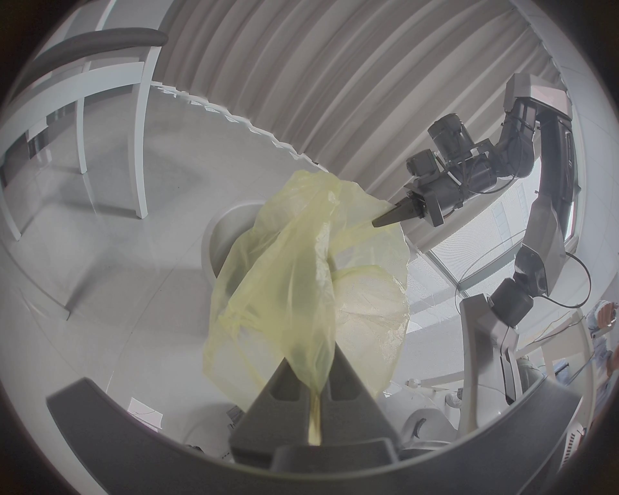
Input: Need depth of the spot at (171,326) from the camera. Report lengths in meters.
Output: It's about 0.278m away.
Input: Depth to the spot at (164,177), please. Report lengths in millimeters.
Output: Maybe 454mm.
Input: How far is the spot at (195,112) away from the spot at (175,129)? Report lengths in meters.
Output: Straight line: 0.372m.
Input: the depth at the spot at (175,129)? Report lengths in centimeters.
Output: About 61.7cm from the camera.
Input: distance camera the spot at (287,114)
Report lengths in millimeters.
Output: Estimated at 1009mm.
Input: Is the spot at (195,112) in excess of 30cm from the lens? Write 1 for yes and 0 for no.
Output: 1
